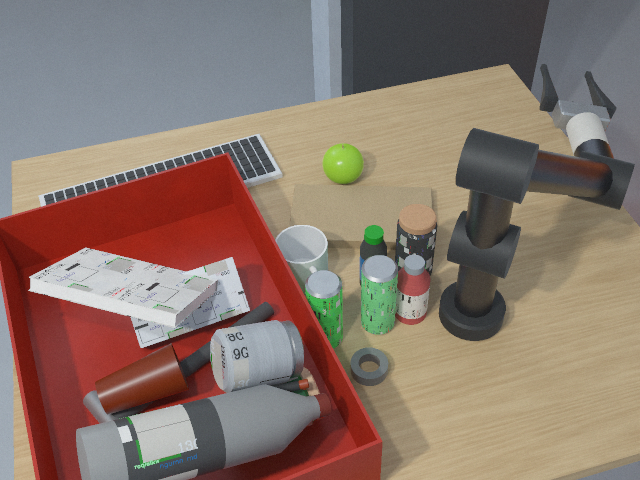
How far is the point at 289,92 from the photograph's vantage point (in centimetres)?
320.0

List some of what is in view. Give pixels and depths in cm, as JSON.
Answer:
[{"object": "box", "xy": [353, 210], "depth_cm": 135.0}, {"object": "bottle", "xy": [197, 435], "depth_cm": 88.7}]

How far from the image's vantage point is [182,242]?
4.376ft

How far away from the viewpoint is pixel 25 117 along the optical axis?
3.138 meters

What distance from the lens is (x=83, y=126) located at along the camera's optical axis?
3085mm

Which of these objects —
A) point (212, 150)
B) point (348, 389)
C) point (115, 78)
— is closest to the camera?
point (348, 389)

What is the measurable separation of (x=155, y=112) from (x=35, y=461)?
7.764 ft

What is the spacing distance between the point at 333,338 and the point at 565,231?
473mm

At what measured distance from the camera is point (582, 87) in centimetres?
316.2

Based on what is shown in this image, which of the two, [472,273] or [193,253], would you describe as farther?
[193,253]

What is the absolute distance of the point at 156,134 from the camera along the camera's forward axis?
1547mm

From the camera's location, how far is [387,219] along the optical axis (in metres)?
1.333

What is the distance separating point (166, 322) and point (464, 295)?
1.431ft

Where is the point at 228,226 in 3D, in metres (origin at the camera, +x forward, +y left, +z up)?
(1.357, 0.163, 0.024)

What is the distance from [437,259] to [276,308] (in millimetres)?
287

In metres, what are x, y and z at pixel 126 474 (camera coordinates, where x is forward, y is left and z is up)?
(0.848, 0.215, -0.260)

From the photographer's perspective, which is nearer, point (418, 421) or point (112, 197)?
point (418, 421)

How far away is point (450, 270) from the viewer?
1275 millimetres
